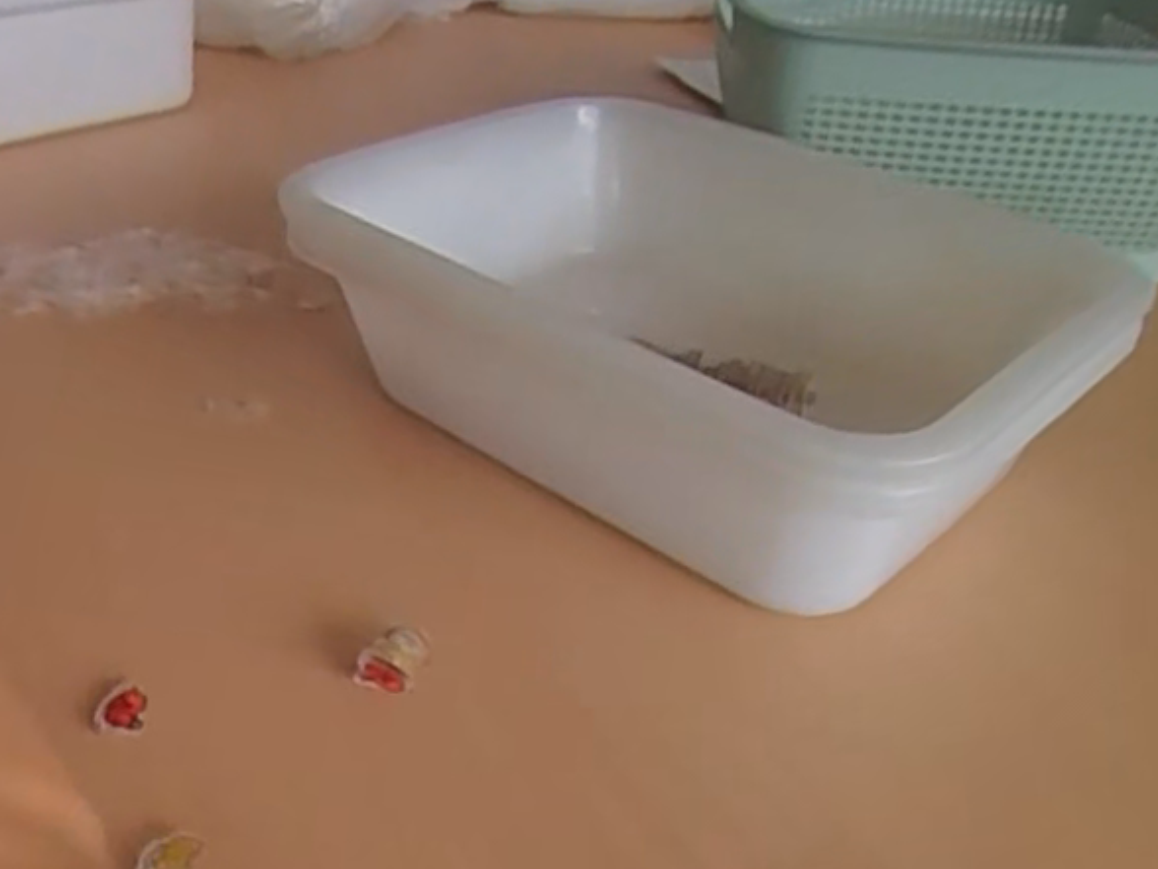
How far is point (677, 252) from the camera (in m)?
0.36
